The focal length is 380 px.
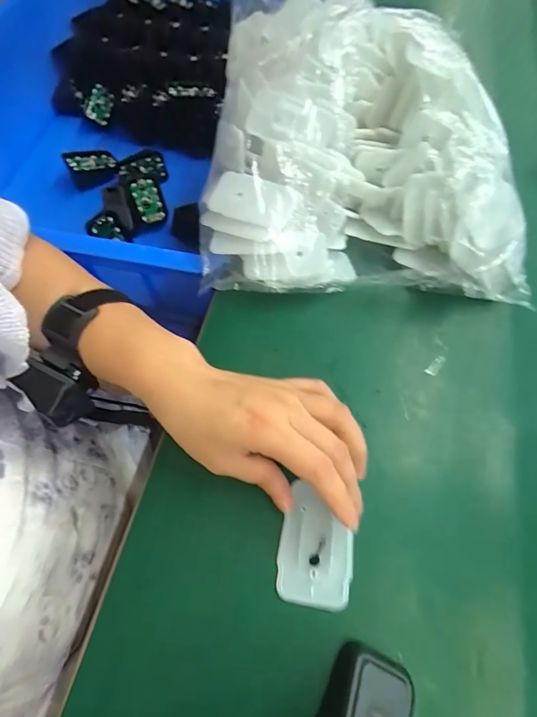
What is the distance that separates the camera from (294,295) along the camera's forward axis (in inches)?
12.03

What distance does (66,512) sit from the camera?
0.300 m

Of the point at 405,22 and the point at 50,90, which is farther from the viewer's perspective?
the point at 50,90

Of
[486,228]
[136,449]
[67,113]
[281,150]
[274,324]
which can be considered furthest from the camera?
[67,113]

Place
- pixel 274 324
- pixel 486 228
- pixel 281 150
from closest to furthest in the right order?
pixel 486 228
pixel 281 150
pixel 274 324

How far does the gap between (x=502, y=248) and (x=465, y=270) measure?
0.029 m

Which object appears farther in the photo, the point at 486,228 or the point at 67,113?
the point at 67,113

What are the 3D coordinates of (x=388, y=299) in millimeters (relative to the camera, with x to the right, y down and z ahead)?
(100, -49, 309)

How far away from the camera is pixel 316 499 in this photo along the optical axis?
0.823ft

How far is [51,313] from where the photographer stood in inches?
10.63

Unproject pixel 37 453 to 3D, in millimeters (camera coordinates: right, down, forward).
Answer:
(-181, 75, 301)

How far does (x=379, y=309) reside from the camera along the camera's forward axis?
1.026 ft

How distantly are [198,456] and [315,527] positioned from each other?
8.9cm

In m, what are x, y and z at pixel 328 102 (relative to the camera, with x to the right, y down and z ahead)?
(0.050, -0.212, 0.306)

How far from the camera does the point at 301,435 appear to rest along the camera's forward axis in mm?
219

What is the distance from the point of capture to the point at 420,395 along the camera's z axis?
0.923 feet

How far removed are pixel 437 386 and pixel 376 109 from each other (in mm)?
252

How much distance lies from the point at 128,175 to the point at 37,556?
471mm

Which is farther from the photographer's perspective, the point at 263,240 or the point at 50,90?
the point at 50,90

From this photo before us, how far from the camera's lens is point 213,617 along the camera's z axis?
11.76 inches

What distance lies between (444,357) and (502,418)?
0.059 meters

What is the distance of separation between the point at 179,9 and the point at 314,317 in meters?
0.600

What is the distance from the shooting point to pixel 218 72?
19.85 inches
